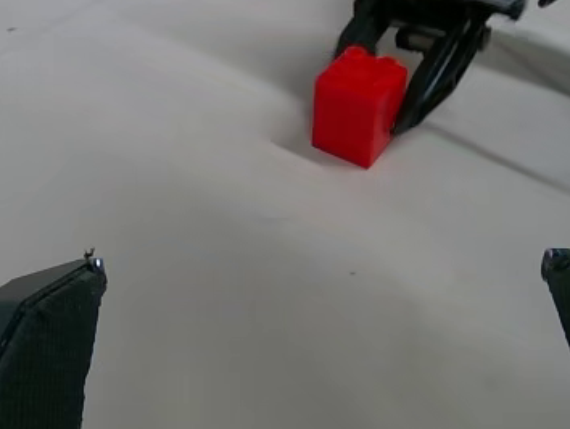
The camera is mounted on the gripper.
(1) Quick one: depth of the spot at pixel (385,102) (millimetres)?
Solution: 286mm
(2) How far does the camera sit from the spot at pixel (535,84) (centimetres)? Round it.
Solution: 39cm
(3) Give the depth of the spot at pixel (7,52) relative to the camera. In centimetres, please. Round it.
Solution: 36cm
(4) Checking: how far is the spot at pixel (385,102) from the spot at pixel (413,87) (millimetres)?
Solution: 31mm
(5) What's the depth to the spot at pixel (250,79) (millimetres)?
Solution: 362mm
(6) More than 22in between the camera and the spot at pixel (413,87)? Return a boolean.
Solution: false
